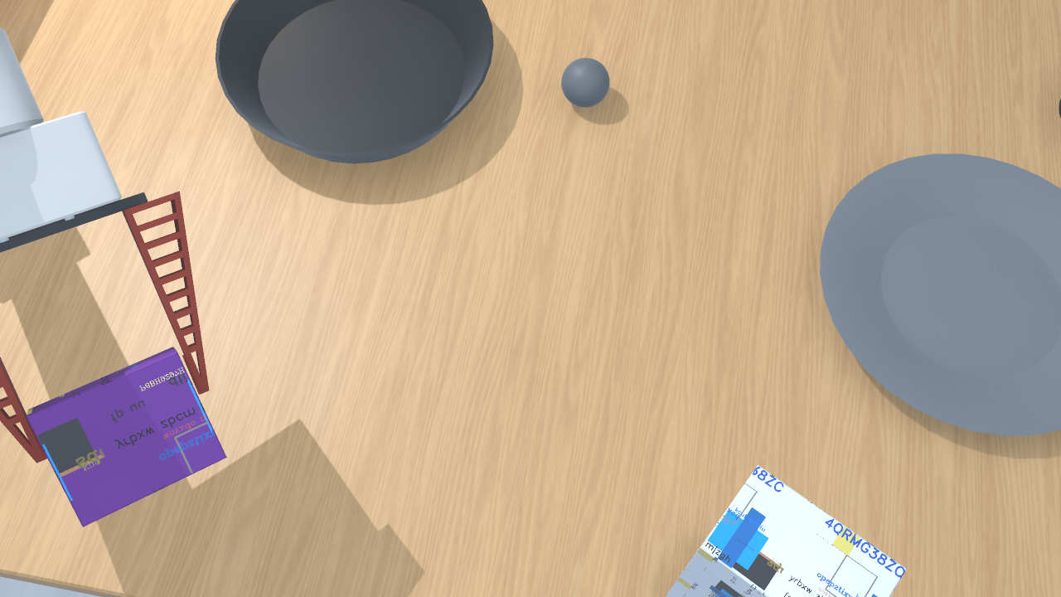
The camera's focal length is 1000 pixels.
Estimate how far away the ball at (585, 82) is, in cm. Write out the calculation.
Real size ~ 4.1 cm
Endpoints: (585, 58), (585, 107)
Size in the image = 107 - 58 = 49 px
Distance from the camera = focal length * real size / size in the image = 1000 * 4.1 / 49 = 83.7 cm
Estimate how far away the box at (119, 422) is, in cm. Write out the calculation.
Real size ~ 7.1 cm
Endpoints: (99, 379), (153, 492)
Size in the image = sqrt((153 - 99)**2 + (492 - 379)**2) = 125 px
Distance from the camera = focal length * real size / size in the image = 1000 * 7.1 / 125 = 56.8 cm
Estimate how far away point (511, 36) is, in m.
0.928
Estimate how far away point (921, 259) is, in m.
0.820
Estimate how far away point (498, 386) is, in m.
0.768
